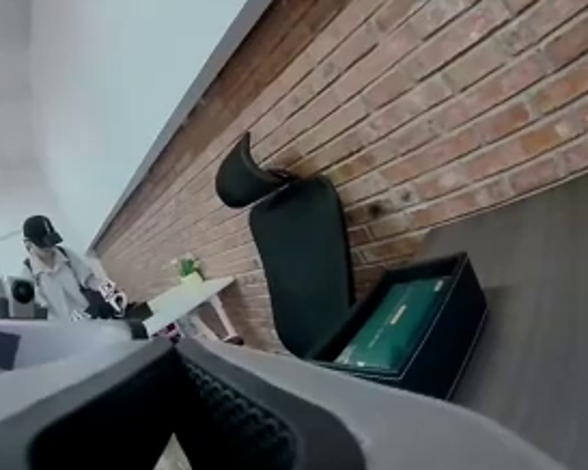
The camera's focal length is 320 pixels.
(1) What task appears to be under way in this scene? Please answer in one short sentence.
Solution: A gripper appears to be working near an open dark box that holds a green item.
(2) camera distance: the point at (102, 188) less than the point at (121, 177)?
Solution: No
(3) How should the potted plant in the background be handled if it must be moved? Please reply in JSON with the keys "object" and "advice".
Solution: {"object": "potted plant", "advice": "Hold it by the pot, keep it upright and avoid squeezing the leaves."}
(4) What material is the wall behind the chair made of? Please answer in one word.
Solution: Brick
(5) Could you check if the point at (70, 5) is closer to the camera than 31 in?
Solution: No
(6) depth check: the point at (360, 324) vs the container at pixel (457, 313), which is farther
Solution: The point at (360, 324)
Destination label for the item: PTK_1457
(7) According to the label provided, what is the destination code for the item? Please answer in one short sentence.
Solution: The destination code for the item is PTK_1457.
